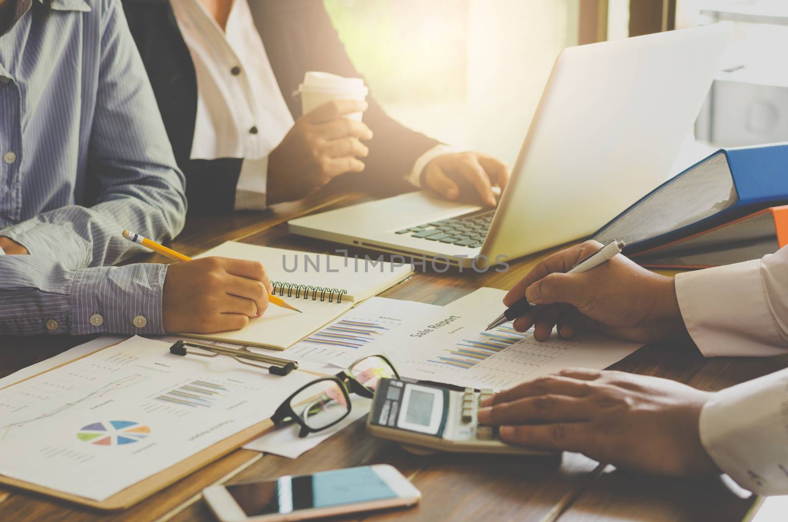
[request] How long is the spiral notebook near <306, 292>, measured along its longest visible side?
[A] 3.9 inches
[B] 8.6 inches
[C] 5.8 inches
[reply] B
[request] The laptop near <559, 155> from the calculator near <436, 419>, distance?
[A] 32.1 inches
[B] 13.6 inches
[C] 8.9 inches
[D] 20.9 inches
[reply] B
[request] Which one is closer up, the spiral notebook near <306, 292> or the calculator near <436, 419>?
[A] the spiral notebook
[B] the calculator
[reply] B
